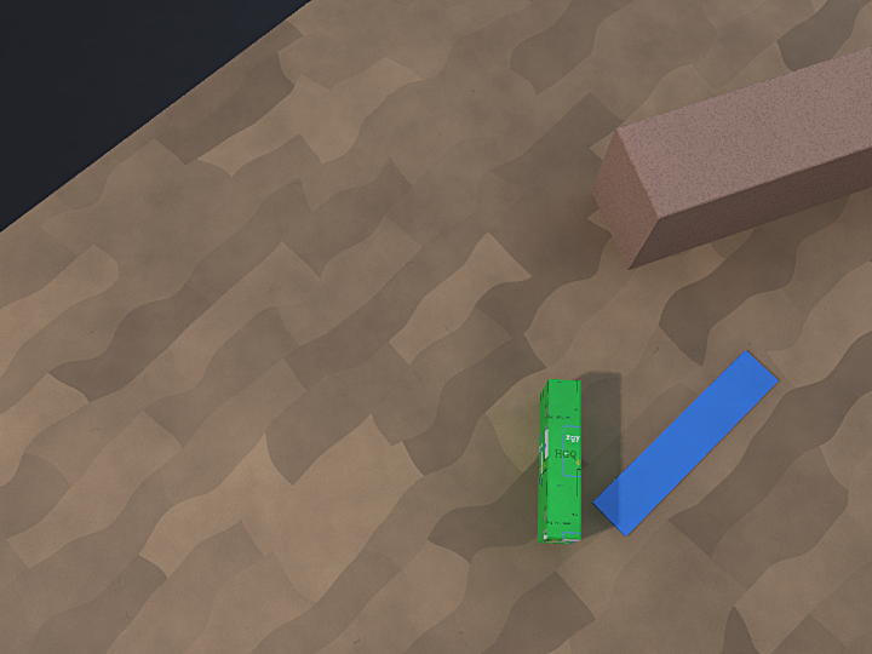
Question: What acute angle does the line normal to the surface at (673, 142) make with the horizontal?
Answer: about 90°

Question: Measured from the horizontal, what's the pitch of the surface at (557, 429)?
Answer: about 0°

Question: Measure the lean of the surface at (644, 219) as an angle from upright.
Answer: about 0°

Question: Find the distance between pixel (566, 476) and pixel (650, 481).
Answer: about 7 centimetres

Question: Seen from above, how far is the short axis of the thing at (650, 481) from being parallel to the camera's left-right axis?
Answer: about 46°

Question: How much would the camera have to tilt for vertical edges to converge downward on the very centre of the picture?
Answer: about 18°

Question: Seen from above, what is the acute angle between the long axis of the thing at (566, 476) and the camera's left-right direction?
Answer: about 87°

